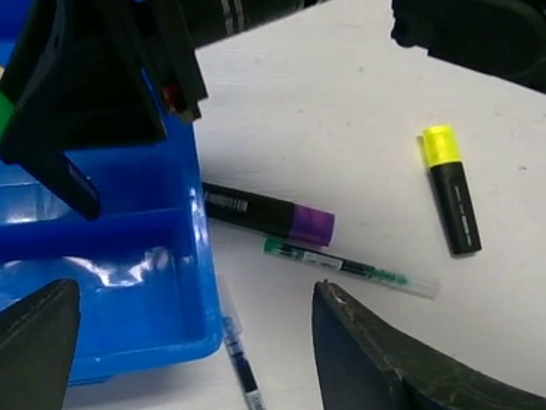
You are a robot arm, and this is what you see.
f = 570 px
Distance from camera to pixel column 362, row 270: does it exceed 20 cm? Yep
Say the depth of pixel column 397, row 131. About 48.5 cm
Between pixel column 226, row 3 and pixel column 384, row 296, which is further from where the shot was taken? Pixel column 384, row 296
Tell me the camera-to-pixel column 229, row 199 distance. About 41.3 cm
